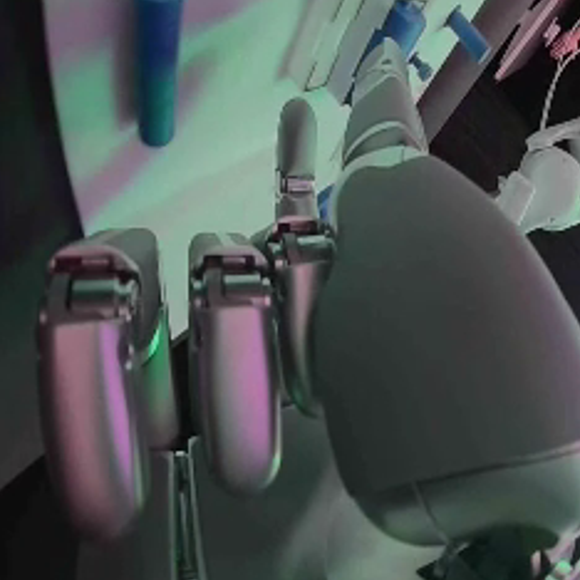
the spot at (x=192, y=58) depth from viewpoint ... 110 millimeters
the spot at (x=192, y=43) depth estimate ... 104 millimeters
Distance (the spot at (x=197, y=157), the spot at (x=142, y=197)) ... 31 millimeters
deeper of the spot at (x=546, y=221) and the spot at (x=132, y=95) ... The spot at (x=546, y=221)
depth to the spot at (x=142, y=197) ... 152 millimeters
